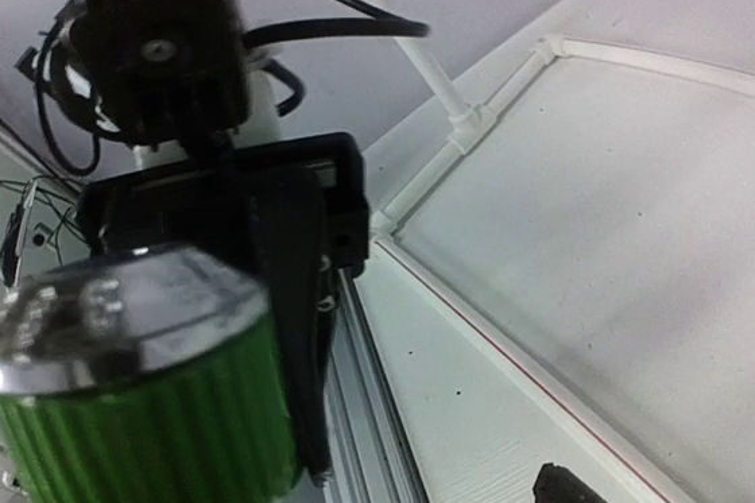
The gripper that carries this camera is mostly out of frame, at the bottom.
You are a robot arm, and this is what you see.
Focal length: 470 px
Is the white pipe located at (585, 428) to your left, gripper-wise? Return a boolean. False
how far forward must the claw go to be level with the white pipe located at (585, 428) 167 mm
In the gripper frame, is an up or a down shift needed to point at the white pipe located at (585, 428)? Down
